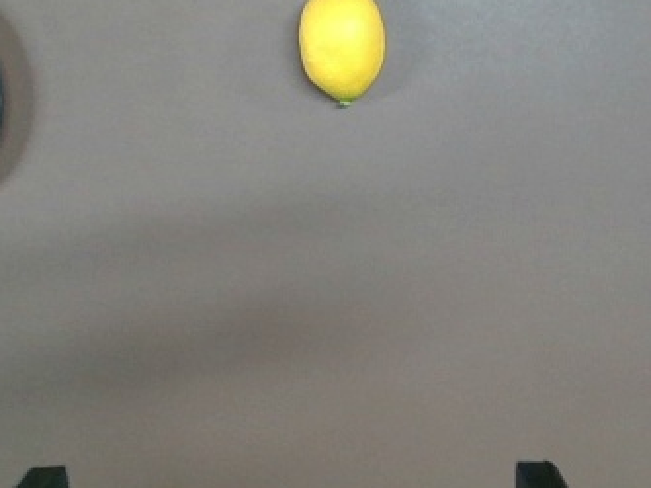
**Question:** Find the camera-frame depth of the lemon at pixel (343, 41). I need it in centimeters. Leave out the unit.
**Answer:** 54.0

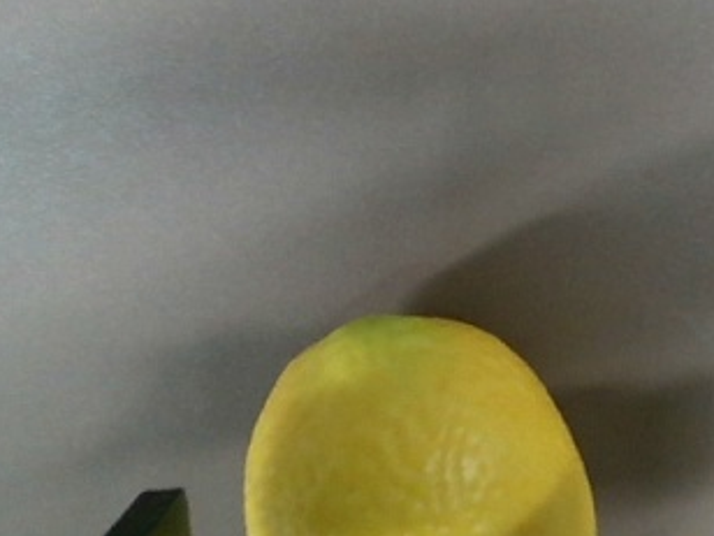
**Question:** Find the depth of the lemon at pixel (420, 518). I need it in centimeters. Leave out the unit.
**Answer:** 15.8

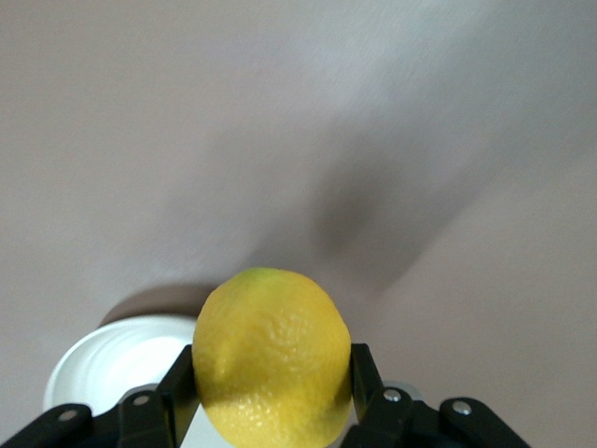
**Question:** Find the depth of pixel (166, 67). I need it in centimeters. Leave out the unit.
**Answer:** 21.8

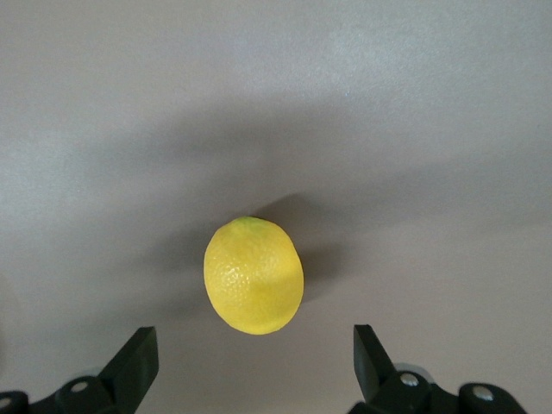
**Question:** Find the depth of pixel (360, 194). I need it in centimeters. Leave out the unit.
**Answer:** 24.0

